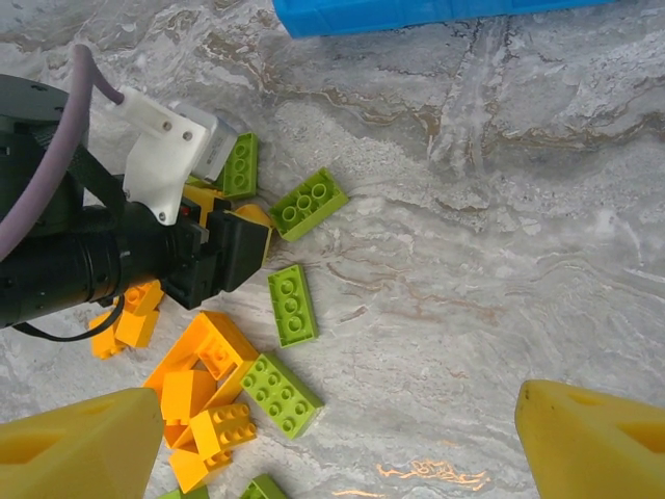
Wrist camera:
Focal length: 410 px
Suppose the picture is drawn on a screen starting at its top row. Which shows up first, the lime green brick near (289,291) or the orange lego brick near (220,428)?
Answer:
the lime green brick
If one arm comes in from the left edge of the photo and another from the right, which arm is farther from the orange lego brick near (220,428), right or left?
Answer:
right
